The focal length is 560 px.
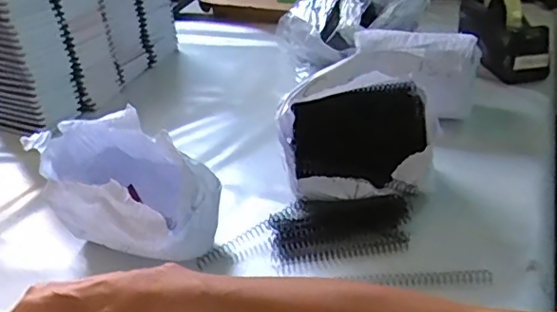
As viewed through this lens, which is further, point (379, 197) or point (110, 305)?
point (379, 197)

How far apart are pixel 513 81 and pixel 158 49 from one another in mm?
709

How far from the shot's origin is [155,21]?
116.0cm

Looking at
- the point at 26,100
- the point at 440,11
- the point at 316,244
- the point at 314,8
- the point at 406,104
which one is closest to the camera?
the point at 316,244

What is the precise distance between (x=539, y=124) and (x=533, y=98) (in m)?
0.083

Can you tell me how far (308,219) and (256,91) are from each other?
0.412m

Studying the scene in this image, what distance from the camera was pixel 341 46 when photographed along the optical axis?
0.992 meters

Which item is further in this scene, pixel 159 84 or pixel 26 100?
pixel 159 84

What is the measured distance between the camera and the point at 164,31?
118.7cm

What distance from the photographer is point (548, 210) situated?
0.659 meters

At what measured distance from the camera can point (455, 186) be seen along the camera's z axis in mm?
714

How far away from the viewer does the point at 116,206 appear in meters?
0.562

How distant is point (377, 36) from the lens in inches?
34.02

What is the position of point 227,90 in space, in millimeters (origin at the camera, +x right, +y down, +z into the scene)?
(-96, -124, 1048)

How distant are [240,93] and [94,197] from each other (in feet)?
1.598

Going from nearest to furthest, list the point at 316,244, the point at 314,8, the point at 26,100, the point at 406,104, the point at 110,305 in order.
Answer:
the point at 110,305
the point at 316,244
the point at 406,104
the point at 26,100
the point at 314,8

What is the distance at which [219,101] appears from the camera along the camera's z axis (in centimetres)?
100.1

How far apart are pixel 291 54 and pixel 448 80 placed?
364 millimetres

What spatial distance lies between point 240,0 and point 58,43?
0.565m

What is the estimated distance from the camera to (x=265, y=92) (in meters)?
1.000

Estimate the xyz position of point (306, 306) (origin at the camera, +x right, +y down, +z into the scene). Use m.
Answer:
(0.019, 0.102, 0.378)

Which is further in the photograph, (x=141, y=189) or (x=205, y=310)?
(x=141, y=189)

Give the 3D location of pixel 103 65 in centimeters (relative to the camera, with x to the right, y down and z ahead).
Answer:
(-33.1, -17.1, 104.1)
